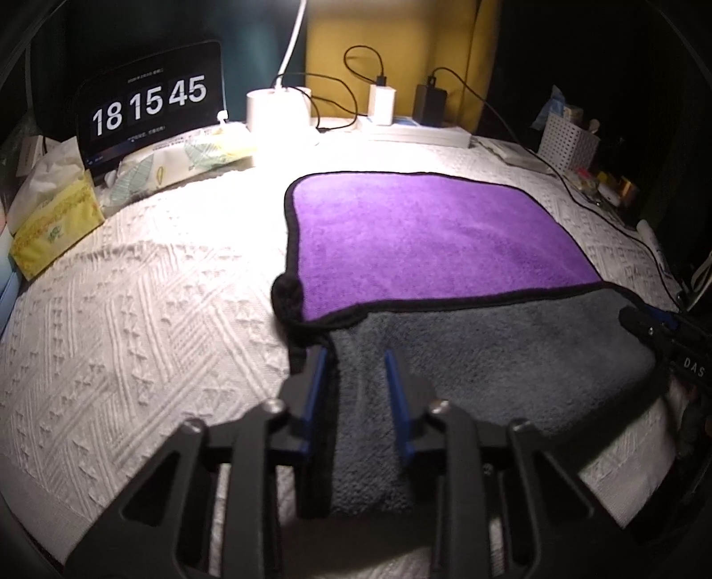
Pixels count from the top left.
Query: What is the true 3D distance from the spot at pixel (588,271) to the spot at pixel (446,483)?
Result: 27.1 centimeters.
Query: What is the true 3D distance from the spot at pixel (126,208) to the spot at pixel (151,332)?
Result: 18.4 centimeters.
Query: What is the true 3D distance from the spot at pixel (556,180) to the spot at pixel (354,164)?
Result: 38.4 centimeters.
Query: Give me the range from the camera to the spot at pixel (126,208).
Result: 20.8 centimeters.
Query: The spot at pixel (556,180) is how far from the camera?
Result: 37.0 centimeters.
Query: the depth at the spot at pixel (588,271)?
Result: 20.0 centimeters.
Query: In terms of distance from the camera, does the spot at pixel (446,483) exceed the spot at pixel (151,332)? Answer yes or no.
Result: No.
